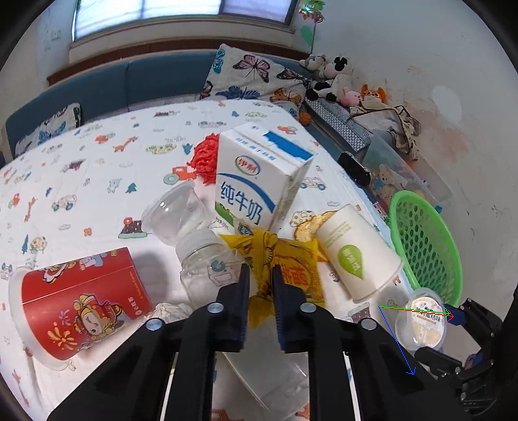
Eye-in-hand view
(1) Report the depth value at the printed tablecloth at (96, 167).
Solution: 226mm
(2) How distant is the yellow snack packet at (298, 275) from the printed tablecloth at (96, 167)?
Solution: 317mm
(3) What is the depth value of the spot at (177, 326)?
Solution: 69mm
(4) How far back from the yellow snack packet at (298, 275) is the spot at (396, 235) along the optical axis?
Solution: 114mm
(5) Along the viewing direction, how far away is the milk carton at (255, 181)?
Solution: 142mm
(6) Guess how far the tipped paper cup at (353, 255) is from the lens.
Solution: 161mm
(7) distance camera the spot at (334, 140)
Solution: 990mm
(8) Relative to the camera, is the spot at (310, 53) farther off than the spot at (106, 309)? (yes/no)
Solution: yes
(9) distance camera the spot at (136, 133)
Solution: 289mm
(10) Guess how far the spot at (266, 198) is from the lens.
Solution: 145mm
